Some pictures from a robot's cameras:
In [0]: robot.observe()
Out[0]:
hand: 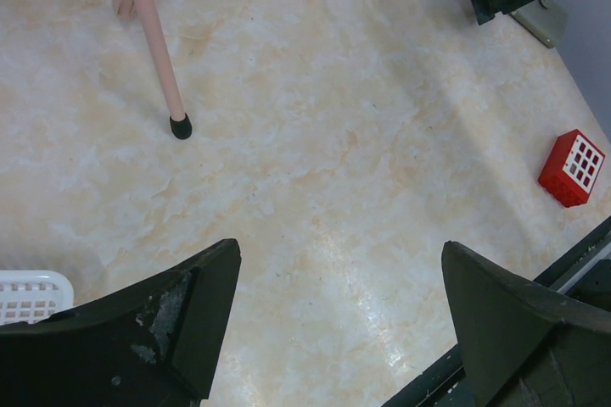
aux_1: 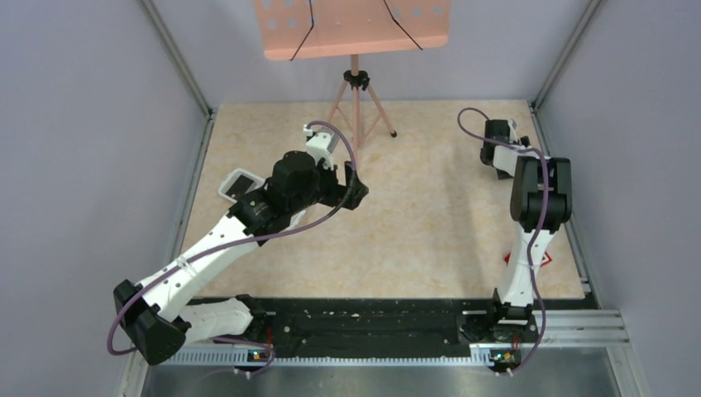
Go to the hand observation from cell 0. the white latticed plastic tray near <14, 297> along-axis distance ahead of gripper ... 2.1 in
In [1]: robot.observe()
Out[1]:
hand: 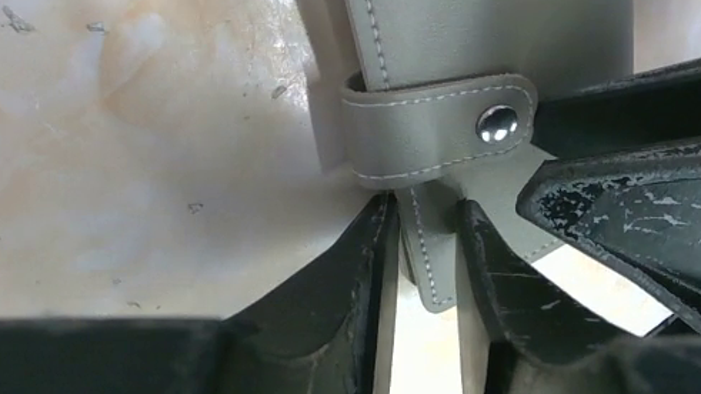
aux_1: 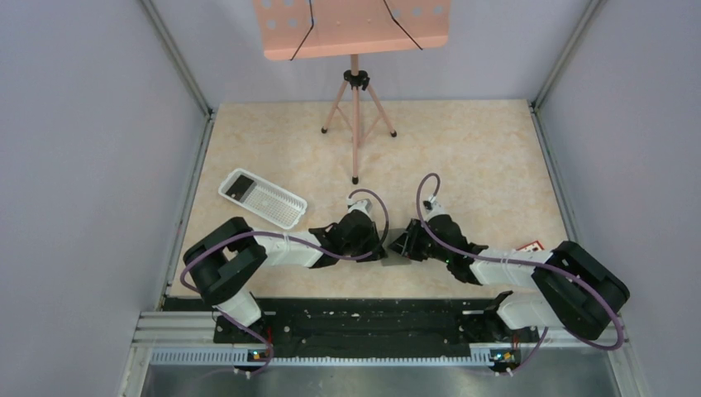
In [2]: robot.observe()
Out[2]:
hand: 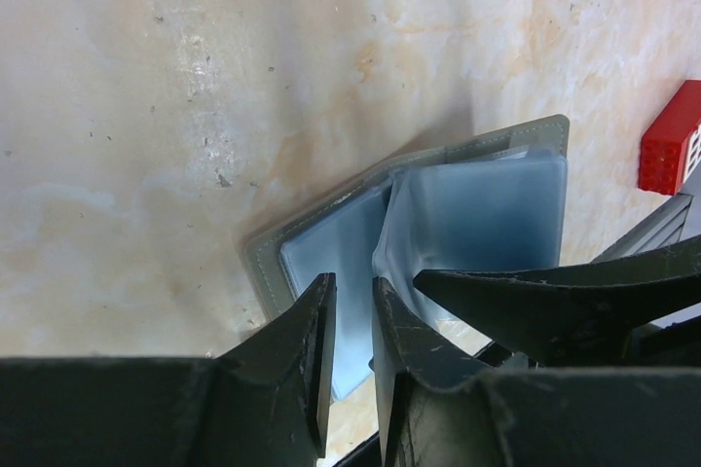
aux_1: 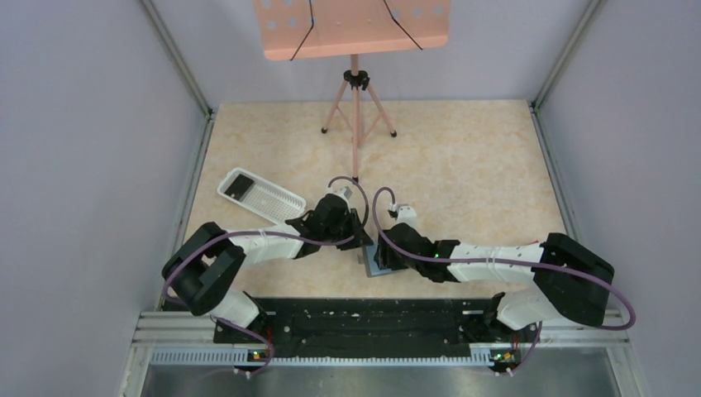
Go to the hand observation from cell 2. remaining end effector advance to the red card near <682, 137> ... 8.6 in
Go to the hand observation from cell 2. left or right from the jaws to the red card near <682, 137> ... Right
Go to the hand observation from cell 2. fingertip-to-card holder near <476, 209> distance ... 2.9 in
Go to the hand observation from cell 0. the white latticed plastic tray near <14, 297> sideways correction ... 10.6 in to the left
